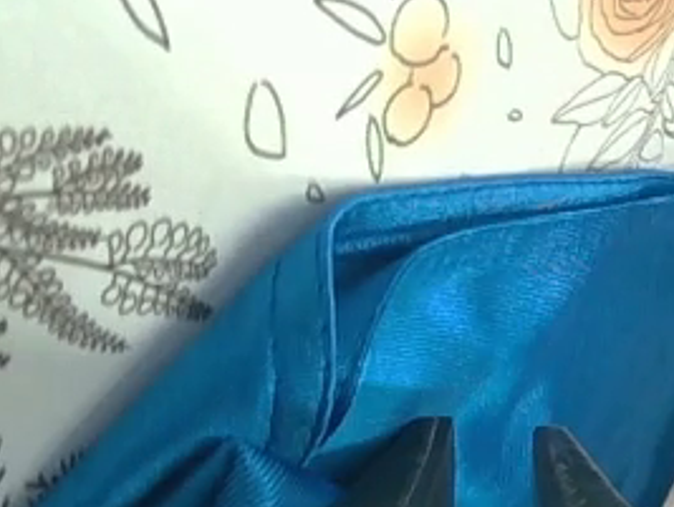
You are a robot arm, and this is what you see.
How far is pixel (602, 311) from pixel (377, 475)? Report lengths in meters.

0.073 m

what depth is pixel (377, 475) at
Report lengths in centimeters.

11.6 cm

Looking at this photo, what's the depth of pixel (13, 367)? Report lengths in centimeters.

9.1 cm

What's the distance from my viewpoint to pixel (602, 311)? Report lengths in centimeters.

17.3 cm

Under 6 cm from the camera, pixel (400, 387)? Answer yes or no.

no

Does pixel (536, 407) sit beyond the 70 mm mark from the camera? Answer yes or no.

yes

